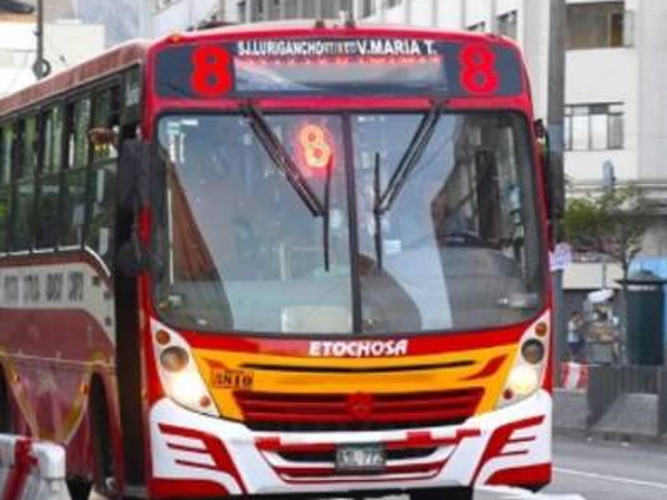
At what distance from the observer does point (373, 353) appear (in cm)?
1638

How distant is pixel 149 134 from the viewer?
55.0 feet

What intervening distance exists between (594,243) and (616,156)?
4596mm

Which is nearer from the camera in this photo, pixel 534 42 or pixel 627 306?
pixel 627 306

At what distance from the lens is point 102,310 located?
1771cm

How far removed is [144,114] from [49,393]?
3750 millimetres

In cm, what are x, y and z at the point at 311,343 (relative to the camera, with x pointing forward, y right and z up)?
(1633, -12, -52)

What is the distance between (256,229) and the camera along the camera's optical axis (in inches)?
654

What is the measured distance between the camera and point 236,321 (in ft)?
53.8

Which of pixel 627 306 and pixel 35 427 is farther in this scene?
pixel 627 306

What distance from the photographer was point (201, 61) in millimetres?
16969

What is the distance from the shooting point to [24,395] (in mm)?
21119

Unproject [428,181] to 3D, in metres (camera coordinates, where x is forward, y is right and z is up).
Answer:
(16.83, 0.55, 0.39)

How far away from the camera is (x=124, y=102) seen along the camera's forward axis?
17.5 m

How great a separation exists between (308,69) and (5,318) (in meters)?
5.35

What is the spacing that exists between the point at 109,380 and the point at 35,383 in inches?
119

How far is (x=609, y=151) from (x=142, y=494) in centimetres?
5906

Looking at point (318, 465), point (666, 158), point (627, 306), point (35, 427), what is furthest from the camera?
point (666, 158)

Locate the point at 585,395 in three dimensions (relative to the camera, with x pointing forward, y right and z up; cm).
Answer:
(3865, 333, -192)

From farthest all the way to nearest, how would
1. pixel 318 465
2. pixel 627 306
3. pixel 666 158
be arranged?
pixel 666 158, pixel 627 306, pixel 318 465

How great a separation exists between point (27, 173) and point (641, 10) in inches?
2172

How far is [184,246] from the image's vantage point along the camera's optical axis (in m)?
16.6
